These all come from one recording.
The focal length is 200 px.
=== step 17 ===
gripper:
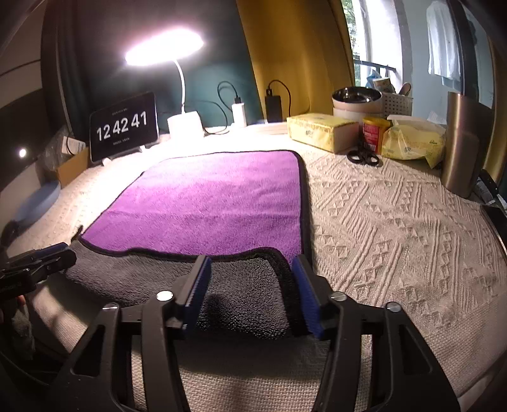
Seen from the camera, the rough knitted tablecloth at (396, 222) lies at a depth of 162mm.
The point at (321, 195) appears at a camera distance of 218mm.
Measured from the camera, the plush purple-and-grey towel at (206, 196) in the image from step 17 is 239mm away.
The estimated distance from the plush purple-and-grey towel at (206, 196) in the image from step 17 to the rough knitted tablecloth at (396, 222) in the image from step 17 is 222mm.
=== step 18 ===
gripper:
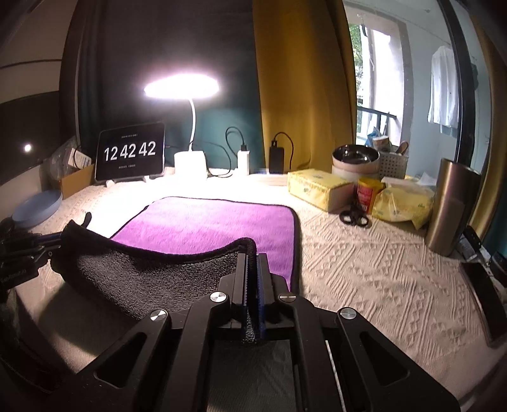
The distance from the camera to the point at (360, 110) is 1836mm.
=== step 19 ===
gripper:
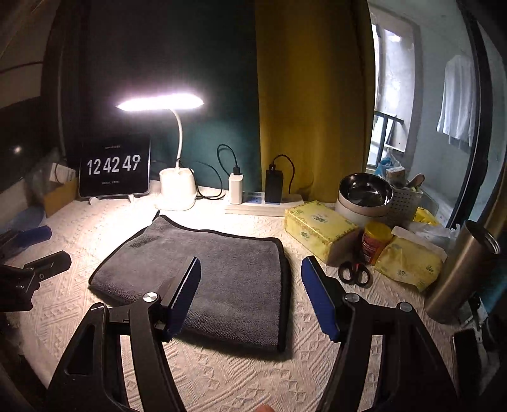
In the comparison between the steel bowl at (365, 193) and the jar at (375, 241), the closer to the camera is the jar.
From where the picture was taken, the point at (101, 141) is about 433mm away.
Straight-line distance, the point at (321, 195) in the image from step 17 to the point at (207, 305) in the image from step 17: 173mm.
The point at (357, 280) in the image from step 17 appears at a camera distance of 124mm.
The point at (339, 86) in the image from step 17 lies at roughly 393mm from the camera.
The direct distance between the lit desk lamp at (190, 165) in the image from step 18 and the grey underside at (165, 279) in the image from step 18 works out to 419mm.
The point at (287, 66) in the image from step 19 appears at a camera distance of 344mm.
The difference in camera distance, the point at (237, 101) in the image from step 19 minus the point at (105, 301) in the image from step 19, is 197mm.
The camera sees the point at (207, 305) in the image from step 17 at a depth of 105mm.
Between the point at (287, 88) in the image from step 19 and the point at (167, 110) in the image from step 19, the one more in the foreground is the point at (287, 88) in the image from step 19.
